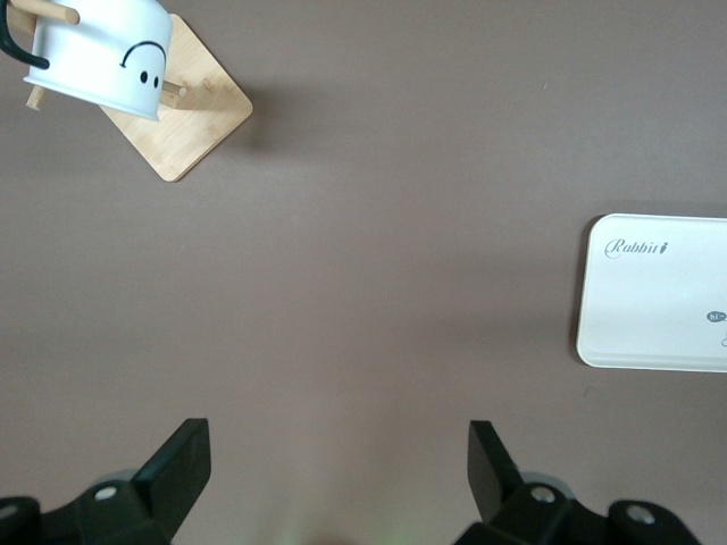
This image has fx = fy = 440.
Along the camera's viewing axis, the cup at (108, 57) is 32 centimetres out.
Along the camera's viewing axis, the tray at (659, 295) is 62 centimetres out.
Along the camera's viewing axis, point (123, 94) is 33 centimetres out.
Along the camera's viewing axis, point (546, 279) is 62 centimetres out.
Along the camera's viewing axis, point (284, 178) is 61 centimetres out.
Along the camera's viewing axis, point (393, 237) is 62 centimetres out.
